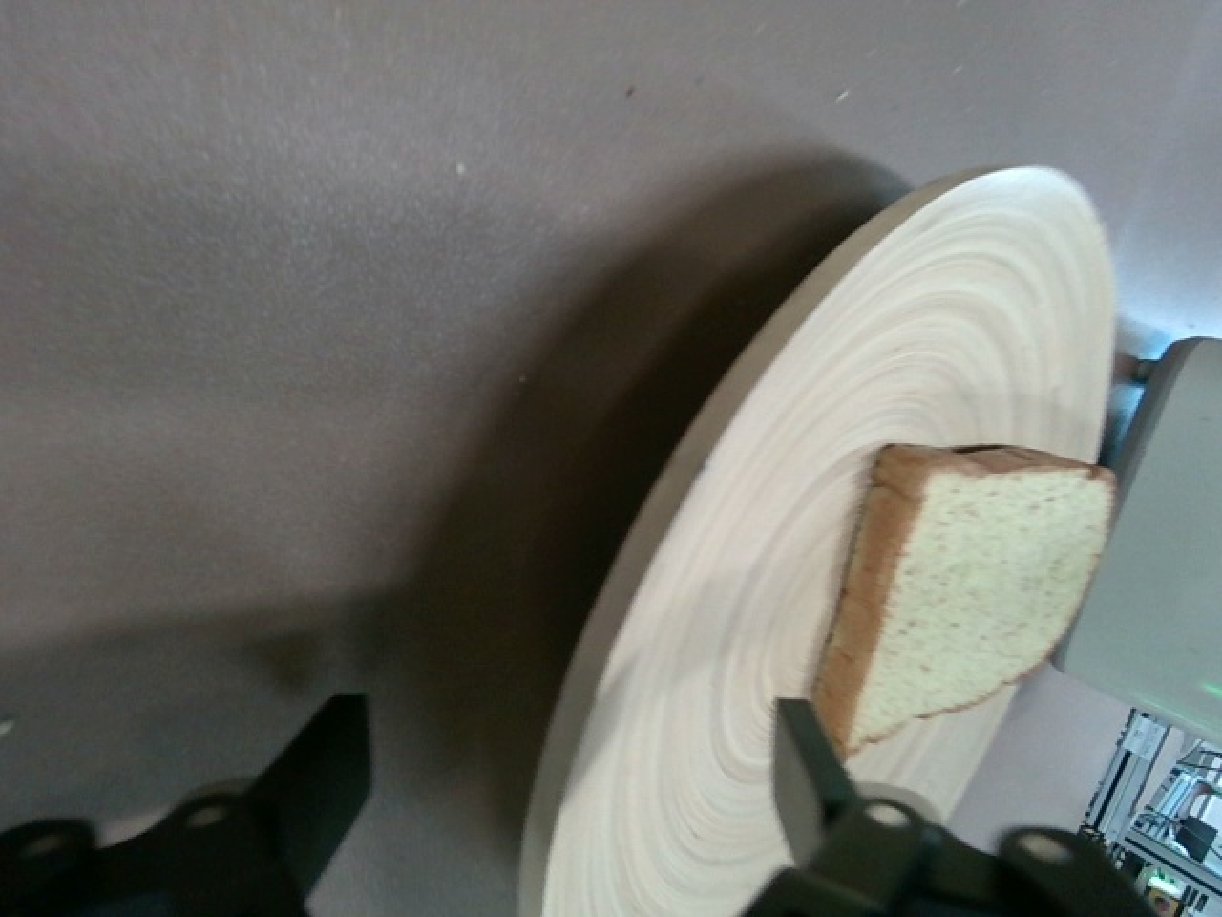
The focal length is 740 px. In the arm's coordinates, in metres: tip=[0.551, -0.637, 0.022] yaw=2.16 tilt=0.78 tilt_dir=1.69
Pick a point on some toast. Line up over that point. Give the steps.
Toast: at (965, 593)
Going straight down, the gripper lands at: (570, 746)
Error right in the image ≈ 0.169 m
Error up in the image ≈ -0.030 m (measured in the arm's xy plane; from this camera angle, the point appears above the landing spot)
Image right, in the arm's axes = (cos(yaw), sin(yaw)) = (cos(2.16), sin(2.16)) = (-0.556, 0.831)
Image up, in the arm's axes = (-sin(yaw), cos(yaw)) = (-0.831, -0.556)
Move = error right × image right + error up × image up = 0.169 × (-0.556, 0.831) + (-0.030) × (-0.831, -0.556) = (-0.069, 0.157) m
Target = tip + move = (0.551, -0.637) + (-0.069, 0.157) = (0.482, -0.480) m
Length of the move = √((-0.069)² + 0.157²) = 0.171 m
Already lined up (within 0.02 m)? 0.171 ≥ 0.02, so no
